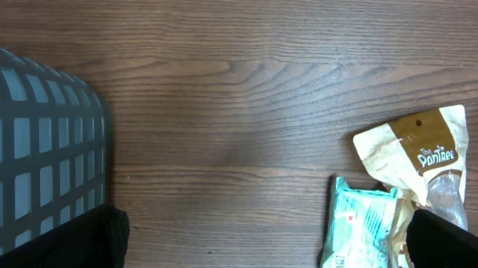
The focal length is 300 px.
Prompt: left or right of the jaws: the grey basket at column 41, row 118
Response: left

Prompt: Please estimate how far the grey basket lies ahead of the gripper tips along its pointing axis. (in millimeters)
Response: 106 millimeters

